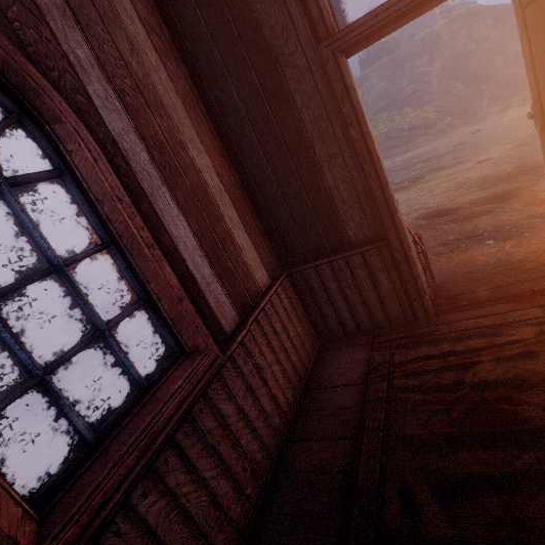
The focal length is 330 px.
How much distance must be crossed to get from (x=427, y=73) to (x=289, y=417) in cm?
3465

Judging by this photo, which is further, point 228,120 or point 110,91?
point 228,120

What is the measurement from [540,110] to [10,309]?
32713mm

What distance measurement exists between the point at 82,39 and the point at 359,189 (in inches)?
77.6

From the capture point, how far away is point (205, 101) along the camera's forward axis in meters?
2.71

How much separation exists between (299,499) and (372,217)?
6.60 ft

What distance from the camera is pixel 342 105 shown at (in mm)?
2274

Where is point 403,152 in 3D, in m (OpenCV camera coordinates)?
(9.35, -8.58, 22.88)

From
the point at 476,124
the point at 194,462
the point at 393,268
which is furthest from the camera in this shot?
the point at 476,124

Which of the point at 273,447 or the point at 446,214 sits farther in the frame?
the point at 446,214

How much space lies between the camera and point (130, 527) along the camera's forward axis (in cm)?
135

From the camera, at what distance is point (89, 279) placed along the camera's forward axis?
24.3m

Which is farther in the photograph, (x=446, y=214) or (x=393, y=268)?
(x=446, y=214)

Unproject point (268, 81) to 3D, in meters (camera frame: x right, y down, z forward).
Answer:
(-0.02, -1.44, 2.46)

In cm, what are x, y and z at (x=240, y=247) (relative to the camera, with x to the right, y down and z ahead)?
(-25, -20, 262)

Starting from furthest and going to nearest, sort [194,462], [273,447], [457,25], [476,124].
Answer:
[457,25] > [476,124] > [273,447] > [194,462]

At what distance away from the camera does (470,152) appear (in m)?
12.9

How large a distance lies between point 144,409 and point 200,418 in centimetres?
37

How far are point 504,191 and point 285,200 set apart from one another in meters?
7.18

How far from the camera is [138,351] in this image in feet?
20.1

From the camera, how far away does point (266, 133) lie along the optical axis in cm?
264

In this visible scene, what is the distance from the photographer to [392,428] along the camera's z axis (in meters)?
1.99

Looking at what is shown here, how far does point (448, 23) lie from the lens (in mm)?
29386
